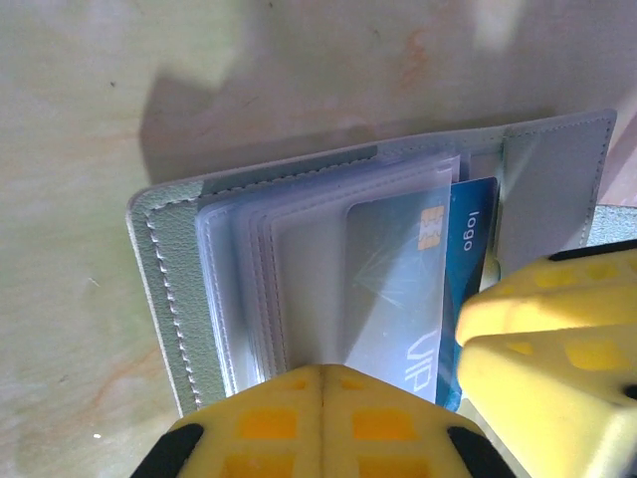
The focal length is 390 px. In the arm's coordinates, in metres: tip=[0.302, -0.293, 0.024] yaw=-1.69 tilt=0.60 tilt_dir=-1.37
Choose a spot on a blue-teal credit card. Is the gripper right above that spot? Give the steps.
Blue-teal credit card: pixel (473, 229)
Spot straight below the gripper: (323, 361)
Offset right in the picture ≈ 0.050 m
Offset up in the picture ≈ 0.025 m
Picture right, in the arm's axes = (cos(yaw), sin(yaw)) = (cos(-1.69), sin(-1.69)) = (-0.119, -0.993)
Picture up, in the arm's axes = (-sin(yaw), cos(yaw)) = (0.993, -0.119)
Move = offset right × picture right + offset up × picture up = 0.050 × (-0.119, -0.993) + 0.025 × (0.993, -0.119) = (0.019, -0.053) m
New position = tip + move = (0.302, -0.293) + (0.019, -0.053) = (0.321, -0.346) m
Distance to move = √(0.019² + (-0.053)²) = 0.056 m
Lined up (within 0.02 m)? 0.056 ≥ 0.02, so no
